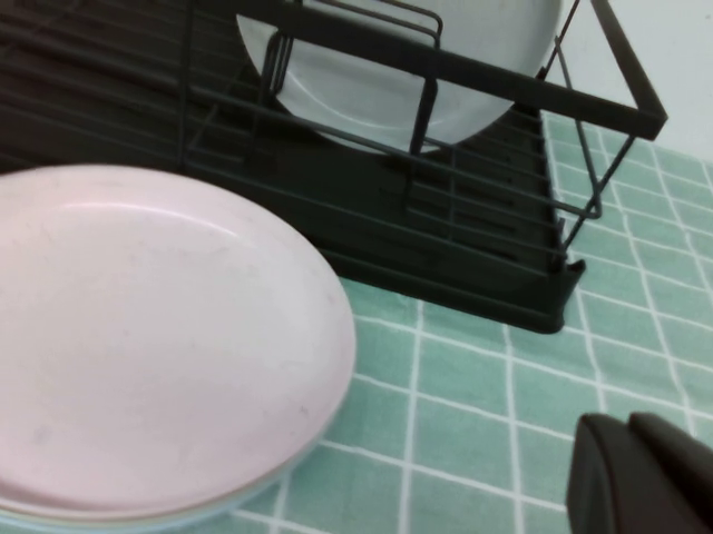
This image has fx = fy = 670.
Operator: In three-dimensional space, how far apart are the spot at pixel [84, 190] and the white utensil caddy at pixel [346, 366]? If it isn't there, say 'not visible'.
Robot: not visible
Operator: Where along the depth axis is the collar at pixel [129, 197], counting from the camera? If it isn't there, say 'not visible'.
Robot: not visible
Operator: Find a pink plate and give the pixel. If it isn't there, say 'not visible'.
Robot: [145, 334]
